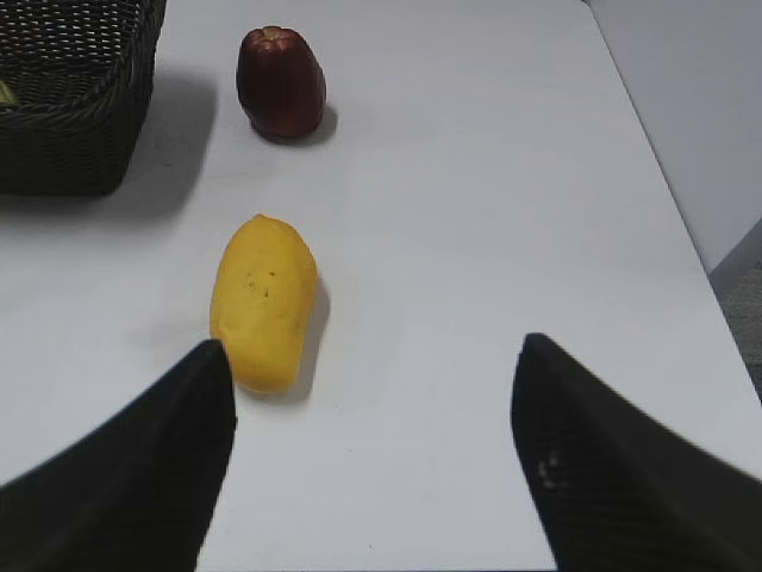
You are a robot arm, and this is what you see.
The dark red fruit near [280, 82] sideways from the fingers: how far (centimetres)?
left: 7.0 centimetres
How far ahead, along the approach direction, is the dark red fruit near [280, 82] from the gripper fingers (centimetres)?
around 38.8 centimetres
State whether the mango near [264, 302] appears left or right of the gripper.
left
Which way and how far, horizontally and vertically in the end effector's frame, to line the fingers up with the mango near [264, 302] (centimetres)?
left: 6.3 centimetres, then down: 8.9 centimetres
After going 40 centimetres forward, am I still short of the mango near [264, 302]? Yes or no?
no
